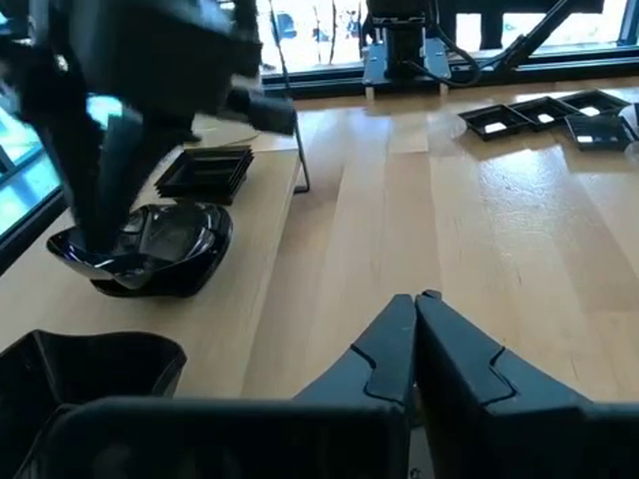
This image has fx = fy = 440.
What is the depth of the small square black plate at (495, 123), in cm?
55.8
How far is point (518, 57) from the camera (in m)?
0.642
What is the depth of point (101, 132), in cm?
20.5
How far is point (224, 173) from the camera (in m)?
0.368
